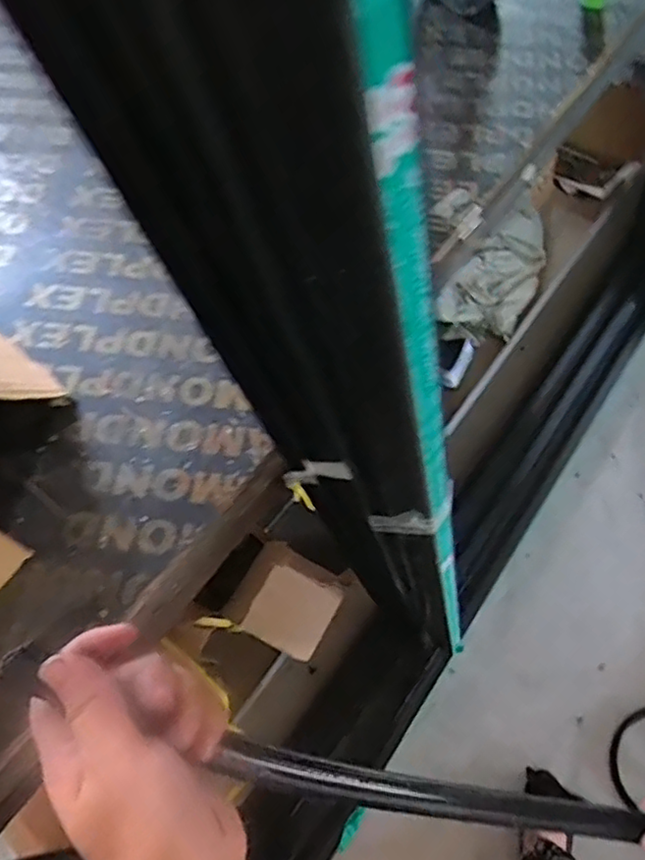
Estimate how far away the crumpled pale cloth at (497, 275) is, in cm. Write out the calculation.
Endpoints: (464, 189), (464, 338)
Real size ≈ 34.9 cm
Size in pixels = 338 − 189 = 149 px
Focal length ≈ 620 px
Depth = focal length × real size / size in pixels = 620 × 34.9 / 149 = 145.2 cm
